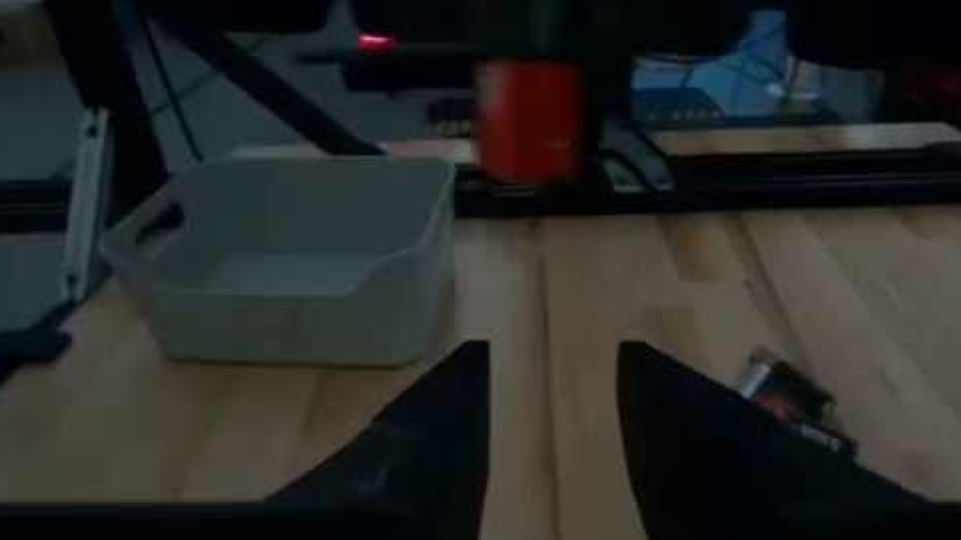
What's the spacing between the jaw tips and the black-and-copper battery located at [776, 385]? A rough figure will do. approximately 0.28 meters
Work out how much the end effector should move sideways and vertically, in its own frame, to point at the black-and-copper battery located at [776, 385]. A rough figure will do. right: 0.14 meters and down: 0.13 meters
